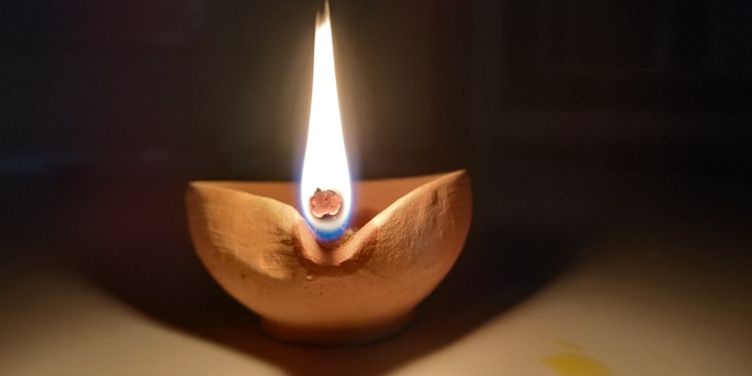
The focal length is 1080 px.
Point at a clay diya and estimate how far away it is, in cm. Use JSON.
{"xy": [338, 274], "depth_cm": 23.2}
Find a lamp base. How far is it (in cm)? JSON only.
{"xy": [336, 332], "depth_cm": 25.2}
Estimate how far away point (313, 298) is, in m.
0.237
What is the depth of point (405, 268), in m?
0.241
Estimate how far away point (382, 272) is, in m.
0.237
